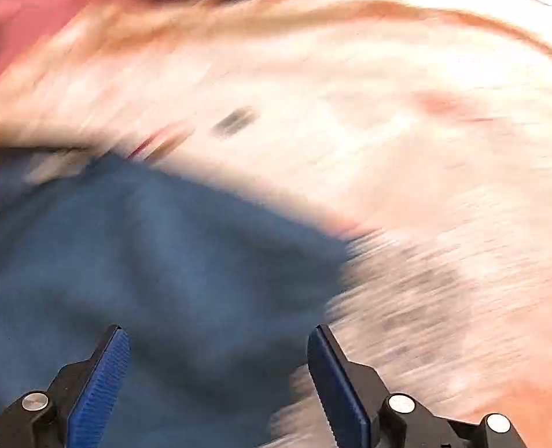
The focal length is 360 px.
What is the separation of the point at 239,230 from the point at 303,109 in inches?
6.40

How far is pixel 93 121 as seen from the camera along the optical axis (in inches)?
14.99

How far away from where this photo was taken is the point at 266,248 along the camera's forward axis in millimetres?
195

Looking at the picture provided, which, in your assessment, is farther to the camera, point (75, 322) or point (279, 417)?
point (75, 322)

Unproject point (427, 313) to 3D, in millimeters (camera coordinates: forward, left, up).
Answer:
(151, -71, -39)

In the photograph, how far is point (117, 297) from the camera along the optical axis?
174mm

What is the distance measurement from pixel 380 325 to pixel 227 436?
82 mm

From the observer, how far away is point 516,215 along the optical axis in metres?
0.201

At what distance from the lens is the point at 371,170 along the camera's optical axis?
0.250 meters

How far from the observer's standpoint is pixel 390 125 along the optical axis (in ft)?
0.937

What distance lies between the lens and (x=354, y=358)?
0.145 m

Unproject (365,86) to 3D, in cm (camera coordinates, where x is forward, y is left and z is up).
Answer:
(33.4, -9.4, 13.7)

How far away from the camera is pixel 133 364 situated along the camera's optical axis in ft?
0.488

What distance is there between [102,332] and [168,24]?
1.897ft

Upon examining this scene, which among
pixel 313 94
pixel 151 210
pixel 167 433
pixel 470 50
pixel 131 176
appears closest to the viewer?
pixel 167 433

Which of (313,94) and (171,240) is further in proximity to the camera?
(313,94)

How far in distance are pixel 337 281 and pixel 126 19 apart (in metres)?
0.658

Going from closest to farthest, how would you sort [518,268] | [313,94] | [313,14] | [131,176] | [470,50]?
[518,268], [131,176], [313,94], [470,50], [313,14]

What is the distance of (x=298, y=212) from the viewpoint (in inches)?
8.76

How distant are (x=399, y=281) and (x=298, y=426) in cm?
8.3

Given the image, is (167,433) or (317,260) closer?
(167,433)

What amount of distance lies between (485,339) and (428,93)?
0.829ft

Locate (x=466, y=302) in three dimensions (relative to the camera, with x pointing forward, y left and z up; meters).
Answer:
(0.161, -0.099, -0.037)
